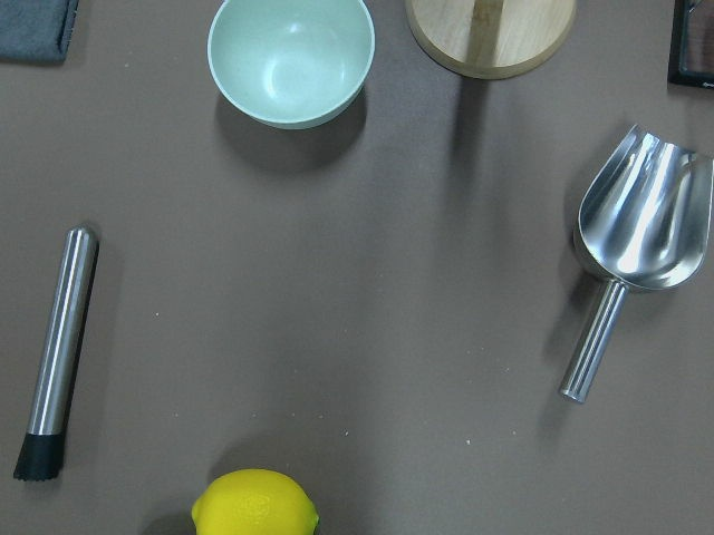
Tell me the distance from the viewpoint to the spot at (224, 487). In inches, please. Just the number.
14.6
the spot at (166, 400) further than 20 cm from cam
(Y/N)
Y
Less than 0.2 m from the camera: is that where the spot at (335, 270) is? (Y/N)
N
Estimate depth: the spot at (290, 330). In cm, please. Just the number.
43.3
